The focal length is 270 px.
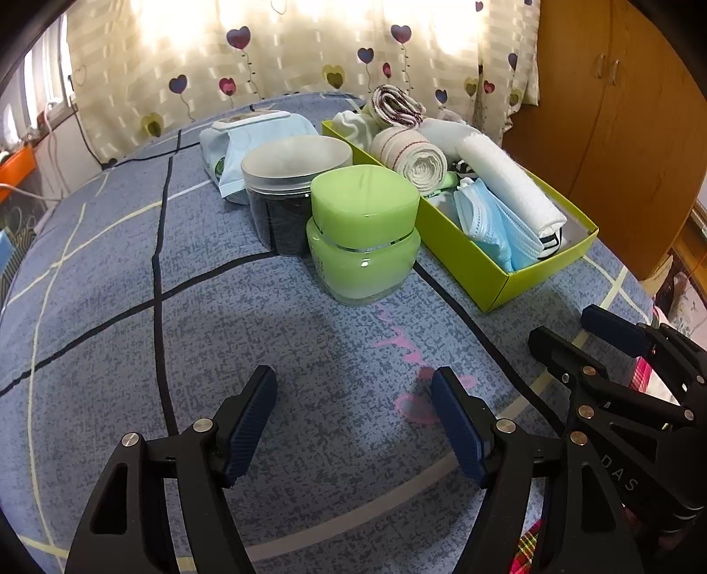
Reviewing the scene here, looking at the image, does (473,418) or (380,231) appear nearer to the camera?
(473,418)

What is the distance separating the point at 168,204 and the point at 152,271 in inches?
4.29

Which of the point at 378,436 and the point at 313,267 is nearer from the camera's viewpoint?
the point at 378,436

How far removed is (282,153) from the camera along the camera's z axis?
0.484 ft

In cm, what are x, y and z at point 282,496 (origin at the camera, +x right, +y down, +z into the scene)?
(-2.9, 7.9, 8.7)

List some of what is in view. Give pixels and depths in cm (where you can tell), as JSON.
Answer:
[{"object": "rolled white towel", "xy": [508, 186], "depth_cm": 16.0}, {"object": "lime green box", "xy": [544, 270]}, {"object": "grey lid", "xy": [287, 190], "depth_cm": 13.2}, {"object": "green jar", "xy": [365, 239], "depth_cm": 11.2}, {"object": "pale blue tissue pack", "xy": [252, 141], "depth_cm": 17.7}, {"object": "wooden wardrobe", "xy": [619, 111]}]

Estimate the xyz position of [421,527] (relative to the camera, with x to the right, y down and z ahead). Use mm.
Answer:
(27, 91, 78)

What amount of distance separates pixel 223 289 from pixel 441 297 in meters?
0.130

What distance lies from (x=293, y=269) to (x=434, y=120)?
7.94 inches

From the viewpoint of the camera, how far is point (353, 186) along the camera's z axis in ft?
0.381

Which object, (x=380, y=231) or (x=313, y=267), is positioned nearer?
(x=380, y=231)

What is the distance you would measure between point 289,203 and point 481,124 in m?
0.961

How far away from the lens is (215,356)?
12.5 centimetres

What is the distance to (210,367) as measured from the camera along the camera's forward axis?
12.1cm

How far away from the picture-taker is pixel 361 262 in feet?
0.395

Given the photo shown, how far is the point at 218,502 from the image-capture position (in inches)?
1.75

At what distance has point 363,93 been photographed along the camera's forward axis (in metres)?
0.556

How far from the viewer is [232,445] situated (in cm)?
6.5
